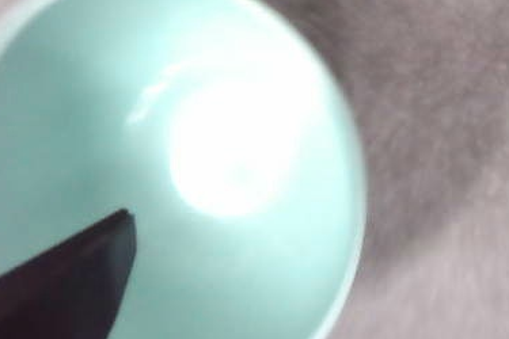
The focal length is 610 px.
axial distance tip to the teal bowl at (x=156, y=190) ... 7.6 cm
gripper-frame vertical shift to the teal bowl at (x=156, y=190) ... down by 3.7 cm
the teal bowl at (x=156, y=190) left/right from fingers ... left by 6.4 cm
